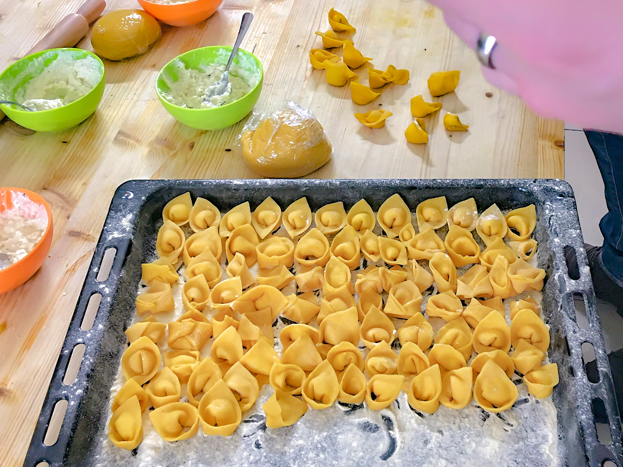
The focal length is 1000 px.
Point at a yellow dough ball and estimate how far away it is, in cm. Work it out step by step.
Pixel: (286, 143)
Endpoints: (240, 146), (328, 141)
Apparent span = sqrt((328 - 240)^2 + (146 - 141)^2) = 88 px
True span ≈ 9.4 cm
Distance from the camera = focal length * true span / apparent span = 1000 * 9.4 / 88 = 106.8 cm
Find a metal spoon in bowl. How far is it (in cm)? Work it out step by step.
Pixel: (224, 78)
Endpoints: (203, 106), (251, 11)
Apparent span = sqrt((251 - 203)^2 + (106 - 11)^2) = 106 px
True span ≈ 12.3 cm
Distance from the camera = focal length * true span / apparent span = 1000 * 12.3 / 106 = 116.0 cm
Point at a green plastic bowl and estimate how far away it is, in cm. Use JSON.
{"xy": [54, 113], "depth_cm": 110.9}
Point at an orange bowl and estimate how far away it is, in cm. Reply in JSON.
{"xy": [182, 8], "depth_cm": 124.2}
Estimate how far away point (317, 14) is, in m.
1.284
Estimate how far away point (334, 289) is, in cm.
97.0
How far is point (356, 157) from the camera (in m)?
1.100
